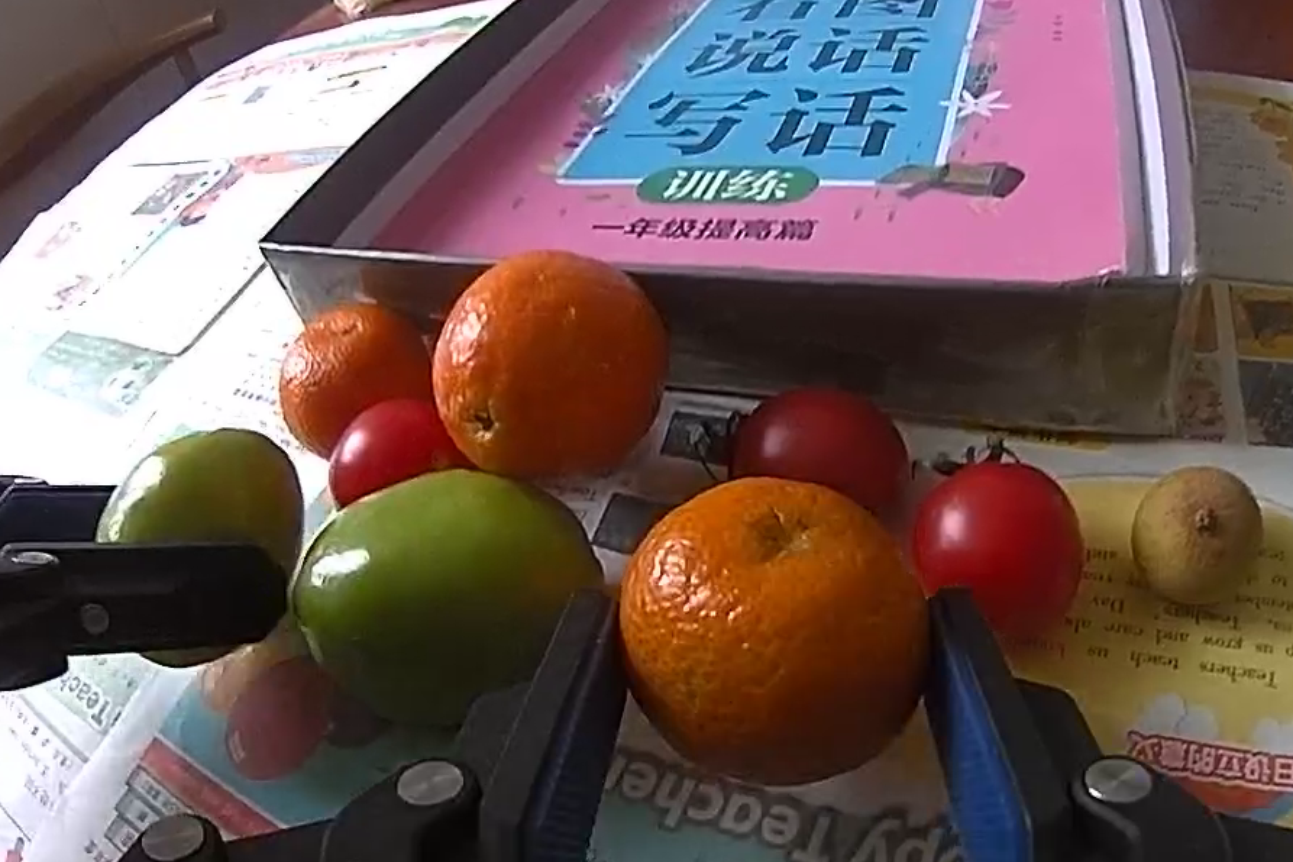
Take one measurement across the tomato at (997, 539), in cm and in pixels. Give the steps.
Real span: about 2.9 cm
Edges: (926, 497), (1078, 587)
Apparent span = sqrt((1078 - 926)^2 + (587 - 497)^2) = 177 px
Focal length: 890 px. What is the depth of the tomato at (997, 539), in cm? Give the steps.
Distance = focal length * real span / apparent span = 890 * 2.9 / 177 = 14.6 cm
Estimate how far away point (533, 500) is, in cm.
14.4
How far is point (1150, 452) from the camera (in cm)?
16.7
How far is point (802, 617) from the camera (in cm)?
10.1
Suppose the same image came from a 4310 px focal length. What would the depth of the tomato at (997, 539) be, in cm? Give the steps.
Distance = focal length * real span / apparent span = 4310 * 2.9 / 177 = 70.6 cm
